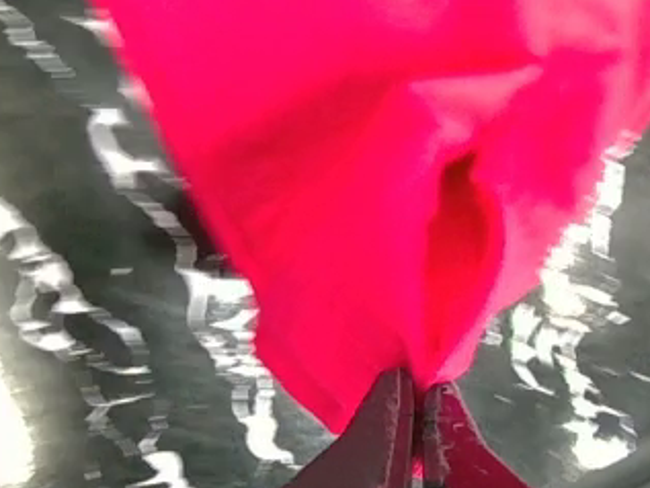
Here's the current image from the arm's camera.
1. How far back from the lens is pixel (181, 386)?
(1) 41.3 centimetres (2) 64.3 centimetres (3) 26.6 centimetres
3
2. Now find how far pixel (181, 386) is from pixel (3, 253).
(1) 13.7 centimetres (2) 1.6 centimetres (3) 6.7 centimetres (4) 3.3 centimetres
3
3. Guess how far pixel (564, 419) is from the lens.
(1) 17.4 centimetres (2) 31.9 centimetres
2
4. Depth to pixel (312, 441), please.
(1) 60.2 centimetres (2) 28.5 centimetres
2
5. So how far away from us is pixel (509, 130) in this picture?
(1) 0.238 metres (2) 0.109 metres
1
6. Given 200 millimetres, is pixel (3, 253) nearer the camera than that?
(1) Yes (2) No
2
